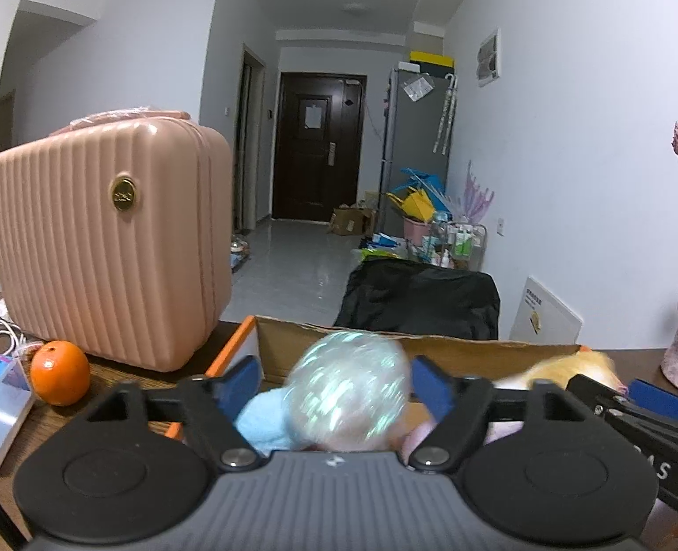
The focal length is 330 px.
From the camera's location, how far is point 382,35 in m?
3.43

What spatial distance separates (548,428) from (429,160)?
2846 mm

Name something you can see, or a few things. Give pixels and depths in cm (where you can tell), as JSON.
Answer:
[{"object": "black-covered seat", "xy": [422, 298], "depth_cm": 104.3}, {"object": "blue-white packet", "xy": [3, 409]}, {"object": "blurred plush toy", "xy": [352, 395]}, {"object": "ribbed pink suitcase", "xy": [109, 250], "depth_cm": 22.7}, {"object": "open cardboard box", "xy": [471, 351], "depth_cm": 27.5}]

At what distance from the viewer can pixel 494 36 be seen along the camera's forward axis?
1.46 m

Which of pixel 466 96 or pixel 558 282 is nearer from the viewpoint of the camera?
pixel 558 282

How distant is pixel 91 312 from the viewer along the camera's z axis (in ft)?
0.81

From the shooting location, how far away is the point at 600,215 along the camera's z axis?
0.79 metres

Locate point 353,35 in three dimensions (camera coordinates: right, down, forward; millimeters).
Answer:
(188, -3113, 3453)

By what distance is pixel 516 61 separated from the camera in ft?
4.16

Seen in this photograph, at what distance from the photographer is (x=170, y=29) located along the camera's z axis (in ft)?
6.08

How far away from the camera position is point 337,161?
14.276 ft

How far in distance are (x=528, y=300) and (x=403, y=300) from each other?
0.58 meters

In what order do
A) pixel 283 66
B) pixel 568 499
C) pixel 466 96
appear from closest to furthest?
pixel 568 499 → pixel 466 96 → pixel 283 66

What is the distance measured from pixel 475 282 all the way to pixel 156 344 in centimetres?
93.9

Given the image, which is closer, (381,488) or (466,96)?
(381,488)

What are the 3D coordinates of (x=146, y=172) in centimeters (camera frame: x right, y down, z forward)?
(-14.1, -7.7, 20.6)

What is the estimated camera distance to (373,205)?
4.26m

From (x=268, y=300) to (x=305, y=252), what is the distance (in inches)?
45.16
